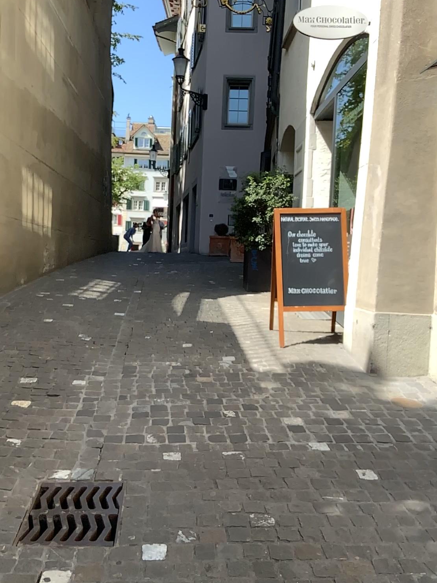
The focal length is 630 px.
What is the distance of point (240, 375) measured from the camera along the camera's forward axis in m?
4.50

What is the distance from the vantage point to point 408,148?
14.8 feet

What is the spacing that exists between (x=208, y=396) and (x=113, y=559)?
1813 mm

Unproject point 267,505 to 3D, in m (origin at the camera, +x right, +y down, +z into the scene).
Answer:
(0.20, 0.90, 2.68)

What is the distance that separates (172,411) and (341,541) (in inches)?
60.8

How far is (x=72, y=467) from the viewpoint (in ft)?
9.77

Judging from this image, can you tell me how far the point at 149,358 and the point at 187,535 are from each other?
252 cm

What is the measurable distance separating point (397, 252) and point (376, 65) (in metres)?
1.48

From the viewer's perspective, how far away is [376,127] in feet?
15.7

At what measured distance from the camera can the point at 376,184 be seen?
4714 millimetres

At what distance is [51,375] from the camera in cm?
427

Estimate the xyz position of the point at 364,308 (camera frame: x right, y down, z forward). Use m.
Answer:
(1.10, 0.13, 4.78)

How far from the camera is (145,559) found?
229cm

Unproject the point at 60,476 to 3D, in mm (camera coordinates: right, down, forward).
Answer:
(-713, 834, 2852)

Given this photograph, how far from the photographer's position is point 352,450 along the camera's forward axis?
10.8 feet

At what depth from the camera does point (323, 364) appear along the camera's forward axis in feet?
15.8
